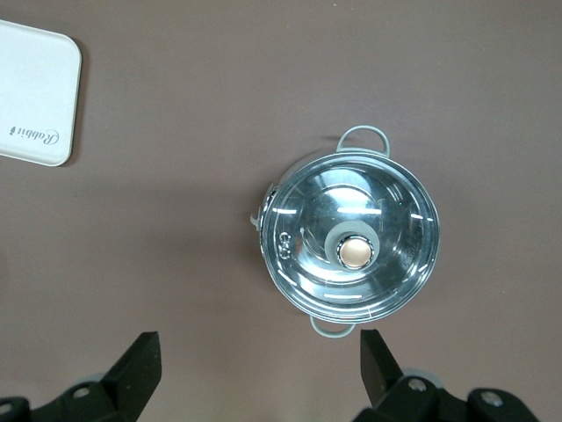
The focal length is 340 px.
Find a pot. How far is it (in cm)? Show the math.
Location: (346, 224)
Endpoints: (276, 283), (422, 186)
Apparent size = √((422 - 276)² + (283 - 186)²) = 175 px
Actual size ≈ 24.0 cm
Distance = focal length × actual size / apparent size = 340 × 24.0 / 175 = 46.6 cm
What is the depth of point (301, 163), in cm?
47.3
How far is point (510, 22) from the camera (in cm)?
52.6
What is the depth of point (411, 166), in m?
0.573
